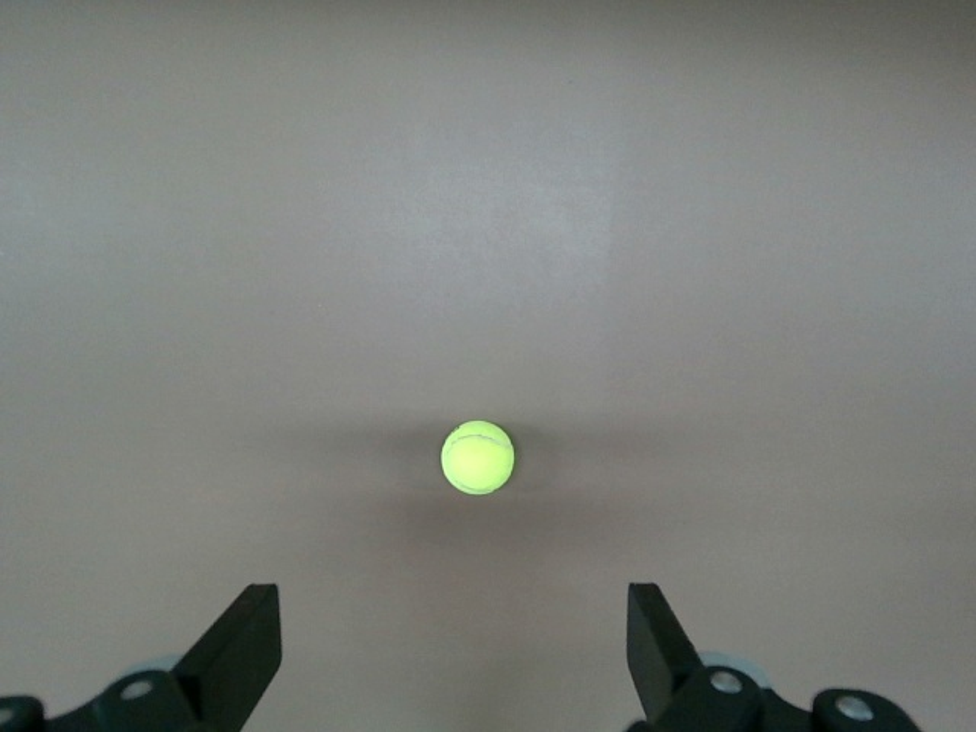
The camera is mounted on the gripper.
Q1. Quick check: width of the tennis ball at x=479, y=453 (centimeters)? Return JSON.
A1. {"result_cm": 6.2}

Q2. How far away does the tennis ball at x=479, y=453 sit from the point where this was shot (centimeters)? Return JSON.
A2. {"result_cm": 49.4}

